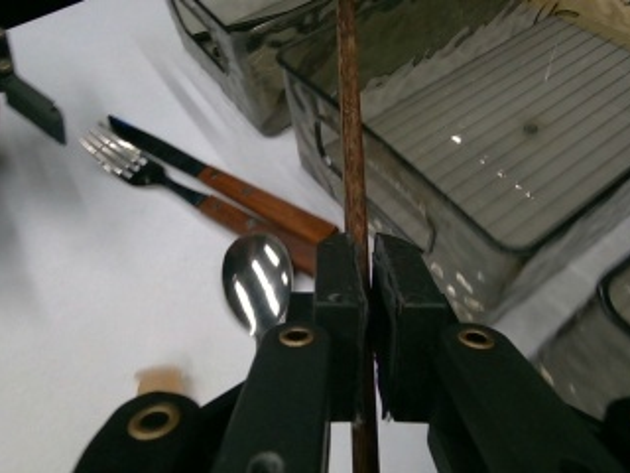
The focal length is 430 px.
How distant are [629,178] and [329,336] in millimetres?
137

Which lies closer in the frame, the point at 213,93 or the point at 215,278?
the point at 215,278

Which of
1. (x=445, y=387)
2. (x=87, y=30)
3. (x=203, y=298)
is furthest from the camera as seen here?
(x=87, y=30)

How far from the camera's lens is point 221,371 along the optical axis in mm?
203

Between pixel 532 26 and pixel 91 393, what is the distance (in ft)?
1.255

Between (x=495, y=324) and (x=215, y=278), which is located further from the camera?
(x=215, y=278)

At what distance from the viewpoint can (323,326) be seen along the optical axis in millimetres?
75

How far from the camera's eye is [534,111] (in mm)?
275

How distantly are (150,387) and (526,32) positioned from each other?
0.350 m

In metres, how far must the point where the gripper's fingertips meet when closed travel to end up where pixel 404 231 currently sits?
0.089

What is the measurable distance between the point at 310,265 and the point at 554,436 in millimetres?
171

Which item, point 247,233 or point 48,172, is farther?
point 48,172

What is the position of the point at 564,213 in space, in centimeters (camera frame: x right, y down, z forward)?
(13.5, -1.2, 22.9)

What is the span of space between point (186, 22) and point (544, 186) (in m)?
0.263

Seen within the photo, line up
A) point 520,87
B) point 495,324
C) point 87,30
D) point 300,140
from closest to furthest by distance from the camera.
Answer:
point 495,324
point 300,140
point 520,87
point 87,30

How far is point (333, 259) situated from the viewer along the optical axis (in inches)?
3.59

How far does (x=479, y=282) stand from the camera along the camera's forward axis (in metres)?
0.165

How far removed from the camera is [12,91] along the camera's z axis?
240 mm

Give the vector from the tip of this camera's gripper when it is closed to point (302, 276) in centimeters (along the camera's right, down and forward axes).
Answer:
(-1.6, 1.5, 11.3)

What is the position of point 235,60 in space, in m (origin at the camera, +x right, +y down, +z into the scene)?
(-0.046, -0.101, 0.246)

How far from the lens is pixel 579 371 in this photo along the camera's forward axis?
0.491 feet

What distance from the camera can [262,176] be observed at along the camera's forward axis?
0.887ft

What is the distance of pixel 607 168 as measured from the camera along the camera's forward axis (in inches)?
9.54

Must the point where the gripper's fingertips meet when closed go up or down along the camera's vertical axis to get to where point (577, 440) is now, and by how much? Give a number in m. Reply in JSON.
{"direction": "down", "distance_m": 0.017}

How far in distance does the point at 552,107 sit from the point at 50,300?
32.6 cm

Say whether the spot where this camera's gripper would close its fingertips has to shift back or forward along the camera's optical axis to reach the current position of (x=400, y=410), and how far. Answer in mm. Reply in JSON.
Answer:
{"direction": "back", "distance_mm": 35}

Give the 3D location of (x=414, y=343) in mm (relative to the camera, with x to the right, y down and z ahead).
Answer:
(17, 19, 74)
